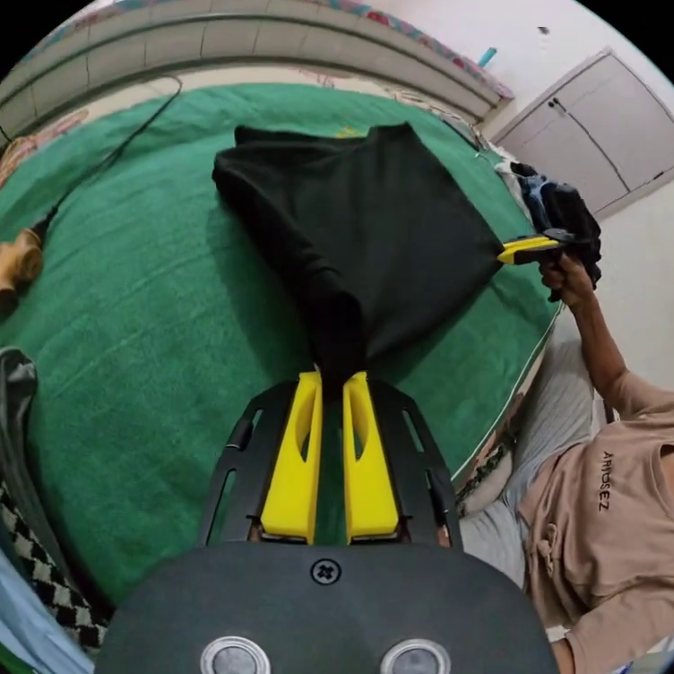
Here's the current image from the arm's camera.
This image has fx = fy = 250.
Find the distance between the point at 262,308 and the camera.
(A) 121 millimetres (B) 629 millimetres (C) 363 millimetres (D) 210 millimetres
-> D
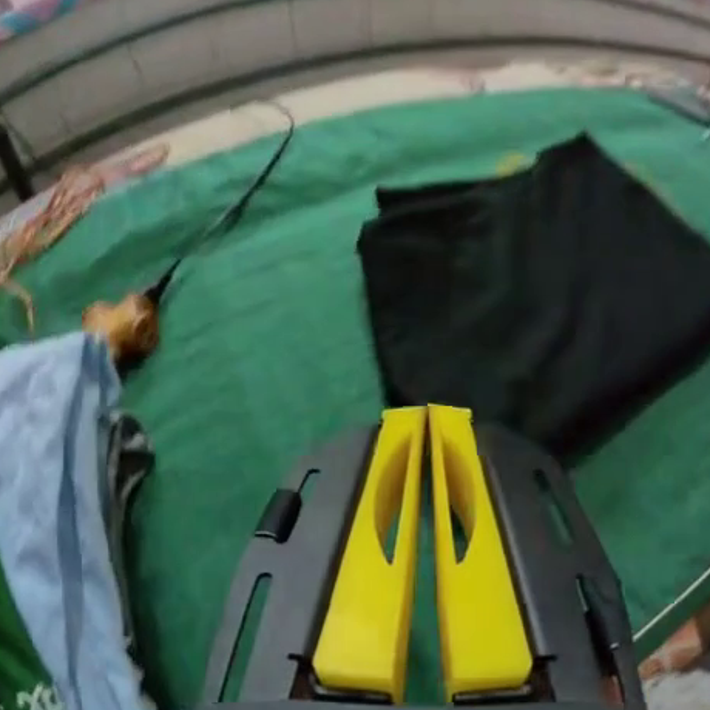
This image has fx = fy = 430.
Find the distance between the point at 490,164 and the camera.
(A) 351 millimetres (B) 541 millimetres (C) 228 millimetres
-> B
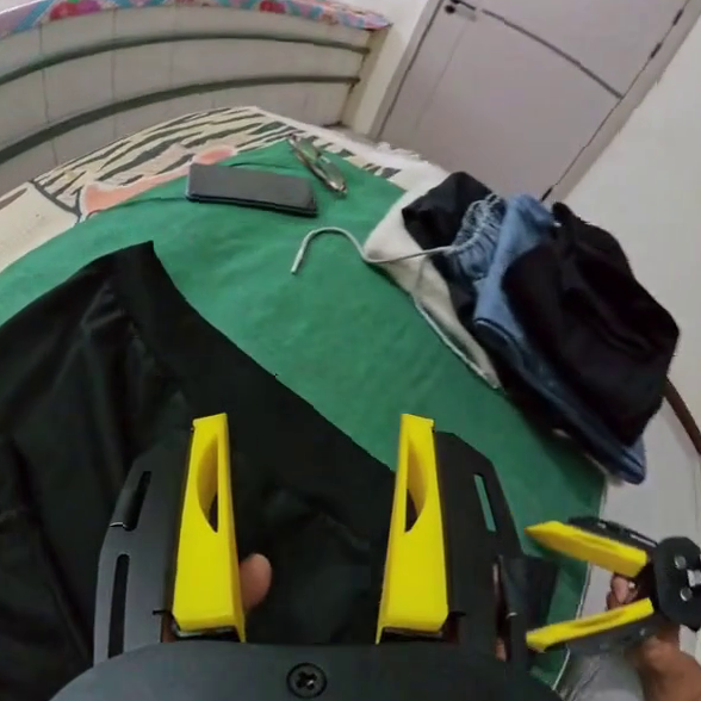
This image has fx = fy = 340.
Find the distance between the point at 249,494 and the camera.
(A) 204 millimetres (B) 324 millimetres
-> A
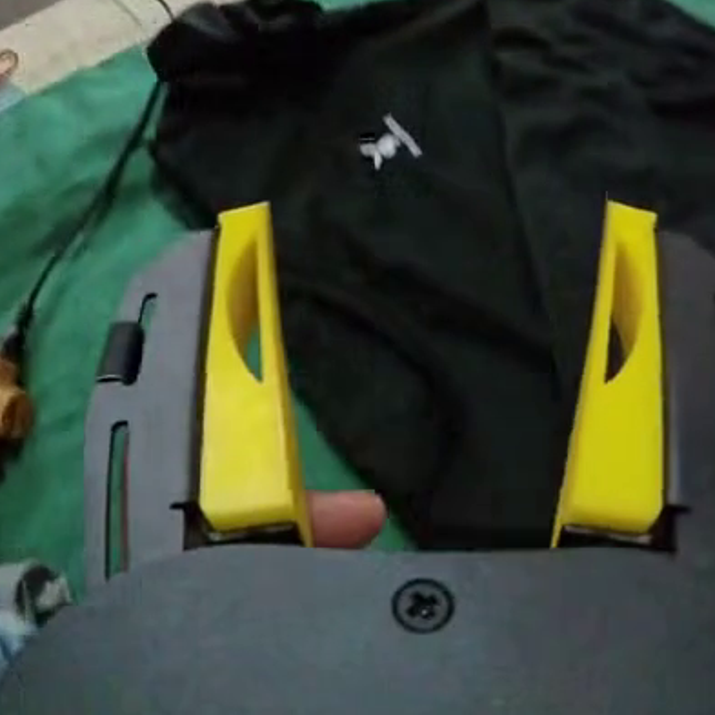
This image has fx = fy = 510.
Find the distance between the point at 557,62 and the camera.
(A) 679 millimetres (B) 405 millimetres
-> B
